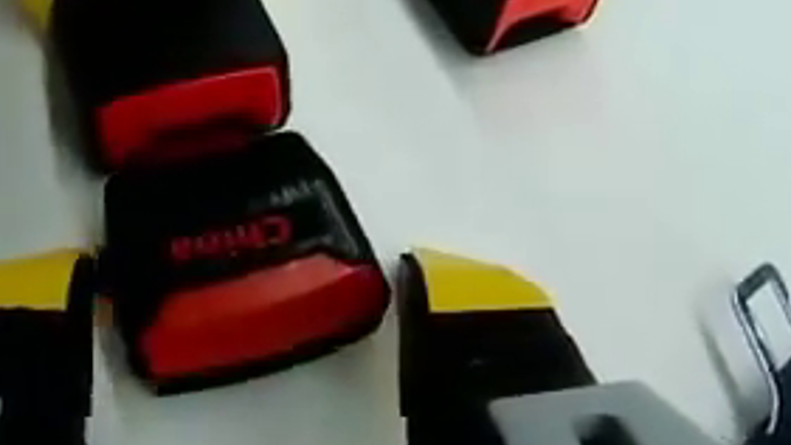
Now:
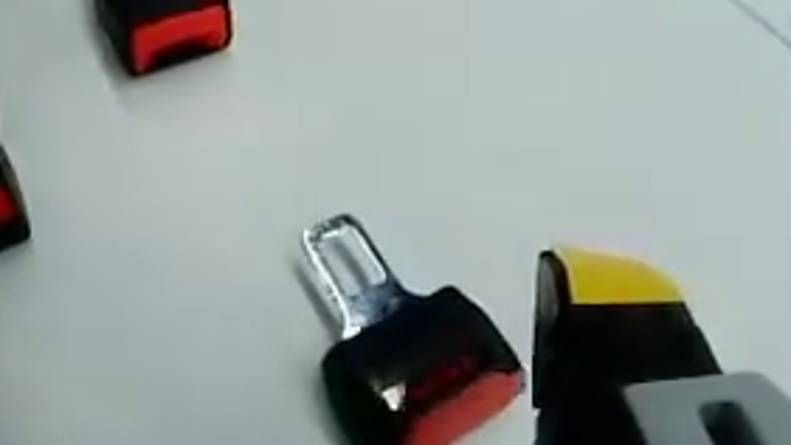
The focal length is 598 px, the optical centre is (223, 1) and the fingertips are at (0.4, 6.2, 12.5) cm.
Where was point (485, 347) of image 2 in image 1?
out of view
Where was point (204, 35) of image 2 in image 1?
[565, 6]
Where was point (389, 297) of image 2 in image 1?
out of view
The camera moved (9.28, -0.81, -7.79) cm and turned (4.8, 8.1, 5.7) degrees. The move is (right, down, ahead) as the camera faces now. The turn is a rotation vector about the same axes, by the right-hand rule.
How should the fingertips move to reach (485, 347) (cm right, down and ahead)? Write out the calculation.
Match in image 1: out of view, so can't triangulate
Depth by eye ≈ 13.3 cm
Right of the camera ≈ 7.2 cm
Down from the camera ≈ 9.6 cm
From the fingertips = (right, down, depth) - fingertips = (7.2, 9.6, 13.3) - (0.4, 6.2, 12.5) = (6.8, 3.4, 0.8) cm
If I closed now, would that point be between the fingertips? no
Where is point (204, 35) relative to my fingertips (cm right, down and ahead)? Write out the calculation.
Match in image 1: (565, 6)
Lens distortion: too large to triangulate
Depth by eye ≈ 25.8 cm
Right of the camera = (x - centre x) × depth / focal length = (204 - 223) × 25.8 / 598 = -0.8 cm
Down from the camera = (y - centre y) × depth / focal length = (35 - 1) × 25.8 / 598 = 1.5 cm
From the fingertips = (right, down, depth) - fingertips = (-0.8, 1.5, 25.8) - (0.4, 6.2, 12.5) = (-1.2, -4.7, 13.3) cm
If I closed now, would that point be between the fingertips? no
